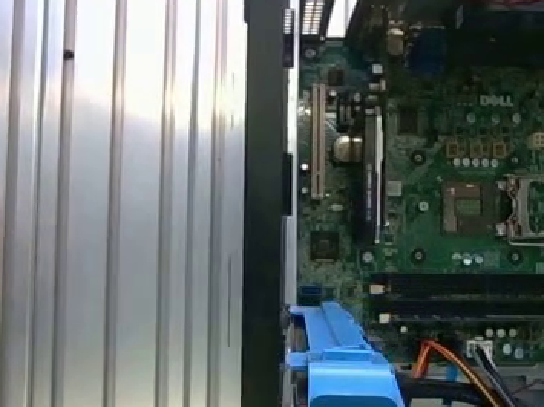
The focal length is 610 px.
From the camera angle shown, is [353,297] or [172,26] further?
[172,26]

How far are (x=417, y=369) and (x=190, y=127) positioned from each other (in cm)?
25.1

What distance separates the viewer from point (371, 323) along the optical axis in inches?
17.58

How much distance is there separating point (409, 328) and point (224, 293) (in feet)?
0.471

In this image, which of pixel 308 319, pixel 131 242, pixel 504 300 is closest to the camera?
pixel 308 319

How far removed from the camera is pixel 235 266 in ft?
1.554

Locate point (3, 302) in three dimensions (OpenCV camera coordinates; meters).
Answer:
(-0.205, 0.076, 0.470)

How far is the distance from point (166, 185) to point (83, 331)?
5.07 inches

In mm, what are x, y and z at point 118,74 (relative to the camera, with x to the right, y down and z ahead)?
(-121, -102, 494)

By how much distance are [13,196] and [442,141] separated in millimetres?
336

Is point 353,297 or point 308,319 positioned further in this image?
point 353,297

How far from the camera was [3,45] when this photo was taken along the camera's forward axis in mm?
494

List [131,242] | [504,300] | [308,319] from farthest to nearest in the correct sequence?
[131,242] > [504,300] > [308,319]

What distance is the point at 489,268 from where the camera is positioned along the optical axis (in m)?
0.454

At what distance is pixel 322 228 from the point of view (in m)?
0.457

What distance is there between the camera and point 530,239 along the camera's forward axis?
45.7 cm

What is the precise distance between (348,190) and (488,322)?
14.3 cm

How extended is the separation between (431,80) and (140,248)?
0.855 ft

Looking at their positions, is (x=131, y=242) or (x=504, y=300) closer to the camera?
(x=504, y=300)

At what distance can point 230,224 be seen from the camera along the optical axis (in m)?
0.477

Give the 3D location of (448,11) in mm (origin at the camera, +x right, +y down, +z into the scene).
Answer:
(112, -122, 387)

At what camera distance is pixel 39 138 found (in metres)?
0.488

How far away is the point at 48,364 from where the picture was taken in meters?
0.464
